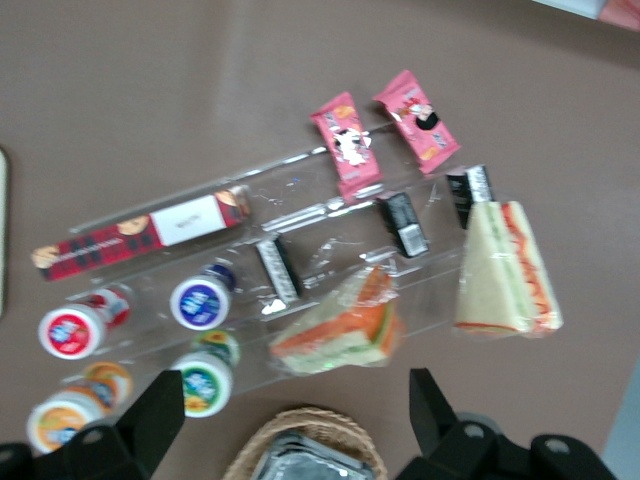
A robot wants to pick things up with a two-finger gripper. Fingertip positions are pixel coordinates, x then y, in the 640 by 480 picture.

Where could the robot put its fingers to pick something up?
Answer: [[64, 293], [108, 352]]

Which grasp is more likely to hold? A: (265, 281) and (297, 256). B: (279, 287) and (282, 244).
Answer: A

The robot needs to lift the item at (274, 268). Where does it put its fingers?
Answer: [[260, 274], [300, 257]]

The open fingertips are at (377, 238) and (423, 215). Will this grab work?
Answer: Yes

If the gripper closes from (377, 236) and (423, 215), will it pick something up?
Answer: Yes

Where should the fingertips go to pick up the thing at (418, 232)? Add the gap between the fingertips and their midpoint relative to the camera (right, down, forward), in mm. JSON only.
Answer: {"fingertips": [[378, 232], [420, 214]], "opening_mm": 54, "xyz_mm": [87, -20, 451]}

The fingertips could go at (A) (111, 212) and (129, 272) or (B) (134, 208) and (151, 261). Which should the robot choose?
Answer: B

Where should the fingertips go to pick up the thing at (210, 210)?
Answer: [[139, 210], [156, 257]]

